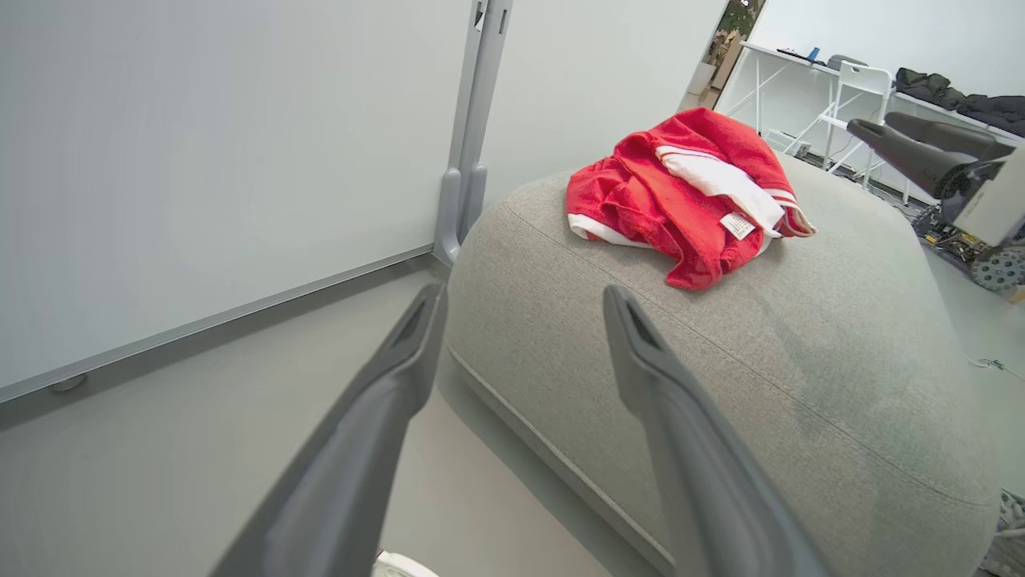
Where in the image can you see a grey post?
column 469, row 160
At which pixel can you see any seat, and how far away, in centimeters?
column 760, row 377, 31.8 centimetres
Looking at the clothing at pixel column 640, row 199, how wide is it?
Approximately 18.6 centimetres
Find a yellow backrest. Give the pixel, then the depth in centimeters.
This photo doesn't show any yellow backrest.
